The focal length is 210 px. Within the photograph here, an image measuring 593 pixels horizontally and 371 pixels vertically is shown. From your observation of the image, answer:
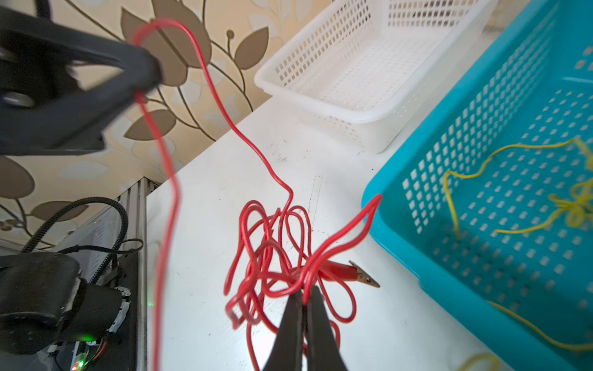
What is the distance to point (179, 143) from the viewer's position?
537 millimetres

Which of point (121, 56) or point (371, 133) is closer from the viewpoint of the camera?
point (121, 56)

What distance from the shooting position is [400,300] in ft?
0.66

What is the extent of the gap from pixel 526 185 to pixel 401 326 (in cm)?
18.4

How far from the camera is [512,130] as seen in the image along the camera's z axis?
0.797 ft

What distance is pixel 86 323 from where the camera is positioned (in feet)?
0.87

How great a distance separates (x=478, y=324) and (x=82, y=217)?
75.4 cm

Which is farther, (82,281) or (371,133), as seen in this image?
(82,281)

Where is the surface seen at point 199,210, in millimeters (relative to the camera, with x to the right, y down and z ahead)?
(-195, 54, 388)

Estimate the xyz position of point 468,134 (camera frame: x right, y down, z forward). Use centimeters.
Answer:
(15.9, -4.1, 20.1)

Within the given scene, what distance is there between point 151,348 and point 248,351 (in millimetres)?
152

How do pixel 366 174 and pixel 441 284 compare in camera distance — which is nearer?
pixel 441 284

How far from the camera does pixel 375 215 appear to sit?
0.15 m

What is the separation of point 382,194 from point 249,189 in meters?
0.26

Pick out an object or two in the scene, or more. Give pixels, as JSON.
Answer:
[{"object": "red alligator clip", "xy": [353, 273]}]

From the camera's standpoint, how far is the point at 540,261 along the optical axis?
17.8 centimetres

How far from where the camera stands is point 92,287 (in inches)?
11.27

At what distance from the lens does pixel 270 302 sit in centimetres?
24.8
